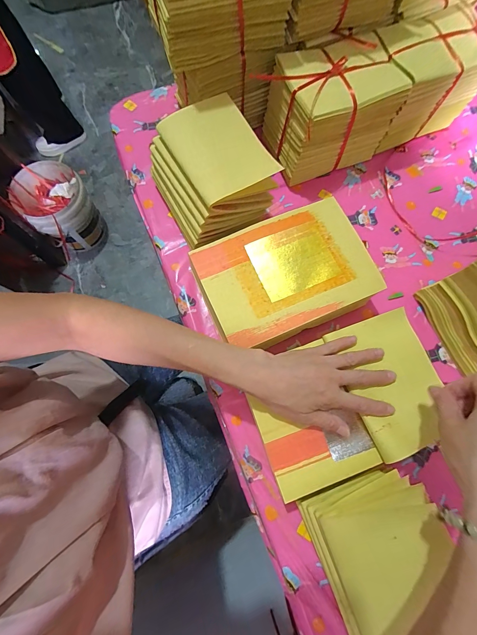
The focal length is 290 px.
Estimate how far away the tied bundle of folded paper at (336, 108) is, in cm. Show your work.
Endpoints: (262, 130), (410, 79)
Actual size ≈ 25.2 cm
Size in the image = √((410 - 262)² + (130 - 79)²) = 157 px
Depth = focal length · actual size / size in the image = 290 · 25.2 / 157 = 46.5 cm
